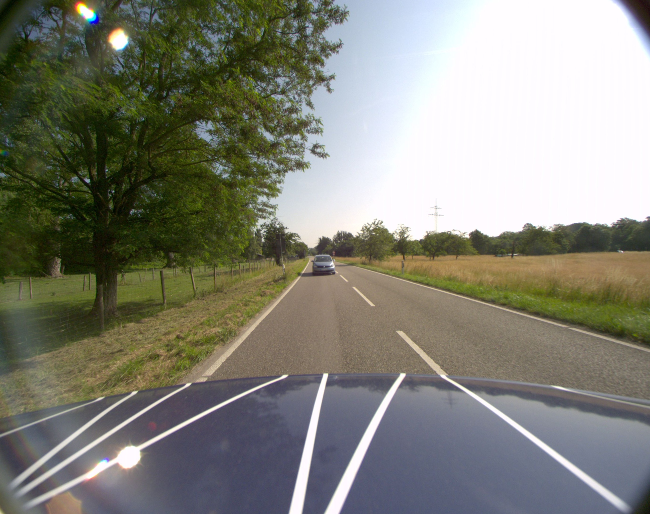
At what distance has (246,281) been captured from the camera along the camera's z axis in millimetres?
17494

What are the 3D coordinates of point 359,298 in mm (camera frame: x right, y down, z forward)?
(1222, 1422, 8426)

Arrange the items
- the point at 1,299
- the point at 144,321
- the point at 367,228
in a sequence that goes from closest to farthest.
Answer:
1. the point at 144,321
2. the point at 1,299
3. the point at 367,228

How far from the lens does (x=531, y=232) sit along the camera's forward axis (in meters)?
77.6

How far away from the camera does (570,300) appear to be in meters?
6.21

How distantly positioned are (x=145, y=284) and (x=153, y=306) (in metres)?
15.4

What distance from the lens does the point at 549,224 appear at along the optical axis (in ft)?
249

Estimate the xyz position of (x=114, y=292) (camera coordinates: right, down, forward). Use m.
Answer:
(-8.89, 1.38, 9.58)

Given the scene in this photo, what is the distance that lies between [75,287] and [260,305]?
97.2ft

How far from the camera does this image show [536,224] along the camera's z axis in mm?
76942

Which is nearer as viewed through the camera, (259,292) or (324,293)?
(324,293)

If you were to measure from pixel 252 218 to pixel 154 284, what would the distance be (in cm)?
2176

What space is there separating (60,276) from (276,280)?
46.6m

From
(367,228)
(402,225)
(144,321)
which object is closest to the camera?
(144,321)

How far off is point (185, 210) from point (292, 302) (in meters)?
6.03

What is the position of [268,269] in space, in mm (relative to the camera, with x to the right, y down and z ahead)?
(-6732, 1195, 26817)

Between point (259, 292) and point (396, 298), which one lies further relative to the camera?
point (259, 292)

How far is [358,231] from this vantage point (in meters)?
35.0

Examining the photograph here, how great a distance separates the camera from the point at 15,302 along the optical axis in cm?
1547

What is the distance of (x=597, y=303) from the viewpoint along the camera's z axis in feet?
18.6

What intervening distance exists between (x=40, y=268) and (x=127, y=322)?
15.8 feet

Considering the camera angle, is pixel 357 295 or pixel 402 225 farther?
pixel 402 225

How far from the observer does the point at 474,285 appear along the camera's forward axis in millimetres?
9792
